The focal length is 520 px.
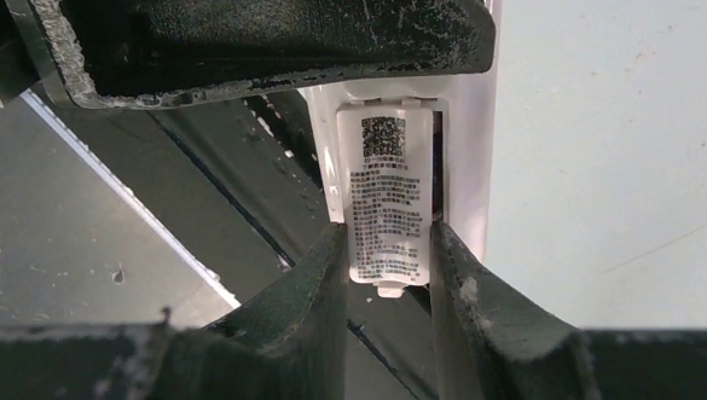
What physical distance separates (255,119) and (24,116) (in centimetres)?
16.9

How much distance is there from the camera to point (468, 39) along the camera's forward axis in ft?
0.34

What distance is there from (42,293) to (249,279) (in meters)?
0.18

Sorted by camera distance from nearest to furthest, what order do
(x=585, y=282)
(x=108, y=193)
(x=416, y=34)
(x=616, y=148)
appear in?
(x=416, y=34), (x=616, y=148), (x=585, y=282), (x=108, y=193)

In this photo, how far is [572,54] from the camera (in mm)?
302

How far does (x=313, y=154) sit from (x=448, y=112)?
23.3 centimetres

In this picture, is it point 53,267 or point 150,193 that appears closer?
point 150,193

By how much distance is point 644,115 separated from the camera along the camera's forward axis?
31.1cm

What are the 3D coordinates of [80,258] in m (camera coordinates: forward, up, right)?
(0.431, -0.045, -0.216)

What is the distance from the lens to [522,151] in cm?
33.5

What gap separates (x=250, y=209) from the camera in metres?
0.39

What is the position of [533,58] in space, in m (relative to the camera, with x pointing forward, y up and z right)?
(0.307, 0.087, 0.111)

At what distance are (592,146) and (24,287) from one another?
18.06 inches

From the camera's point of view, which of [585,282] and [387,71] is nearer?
[387,71]

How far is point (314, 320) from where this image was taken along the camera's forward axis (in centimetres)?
7.9

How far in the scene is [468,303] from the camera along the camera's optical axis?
0.09 metres

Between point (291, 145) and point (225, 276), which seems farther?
point (225, 276)

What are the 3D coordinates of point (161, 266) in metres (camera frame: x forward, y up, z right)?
(0.422, -0.051, -0.149)

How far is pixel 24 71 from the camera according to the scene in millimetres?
100

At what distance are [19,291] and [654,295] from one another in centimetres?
50.6

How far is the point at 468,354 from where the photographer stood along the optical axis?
0.237 ft

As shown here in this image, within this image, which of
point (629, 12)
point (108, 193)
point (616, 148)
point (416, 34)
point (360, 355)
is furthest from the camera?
point (360, 355)

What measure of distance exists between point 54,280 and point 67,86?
1.324ft
